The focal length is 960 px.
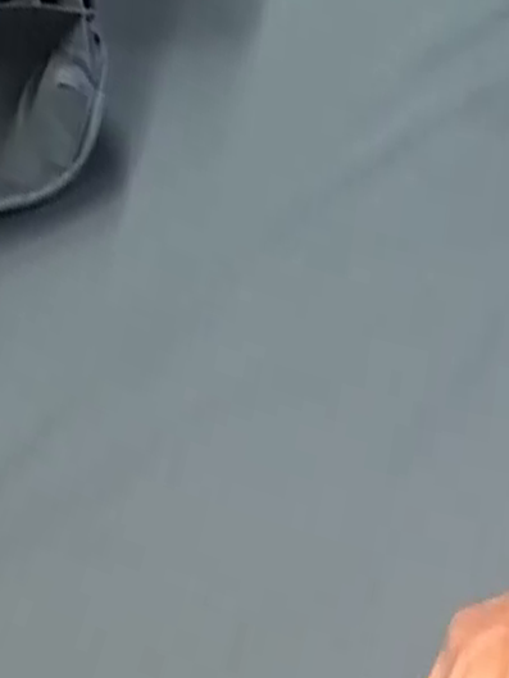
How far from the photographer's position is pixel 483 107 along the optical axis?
0.60 m

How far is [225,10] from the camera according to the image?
0.76 meters

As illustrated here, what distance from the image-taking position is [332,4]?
1003 millimetres

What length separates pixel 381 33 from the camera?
3.289 feet

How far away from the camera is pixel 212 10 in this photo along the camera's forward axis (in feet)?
2.44

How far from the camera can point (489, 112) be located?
605 mm

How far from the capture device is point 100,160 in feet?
2.18
